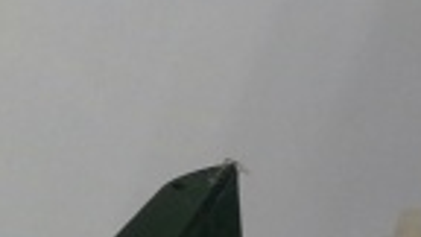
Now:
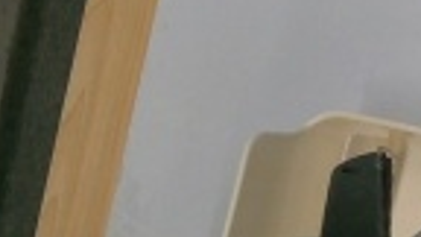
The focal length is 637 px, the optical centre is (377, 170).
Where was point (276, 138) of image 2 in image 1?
out of view
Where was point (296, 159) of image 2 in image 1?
out of view
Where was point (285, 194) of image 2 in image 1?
out of view
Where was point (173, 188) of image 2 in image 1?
out of view
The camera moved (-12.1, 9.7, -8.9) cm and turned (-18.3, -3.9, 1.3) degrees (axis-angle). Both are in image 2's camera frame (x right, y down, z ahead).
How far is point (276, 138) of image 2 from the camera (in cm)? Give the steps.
In image 1: out of view, so can't triangulate
Depth ≈ 30.6 cm
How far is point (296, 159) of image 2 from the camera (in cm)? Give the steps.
In image 1: out of view, so can't triangulate
Depth ≈ 32.4 cm
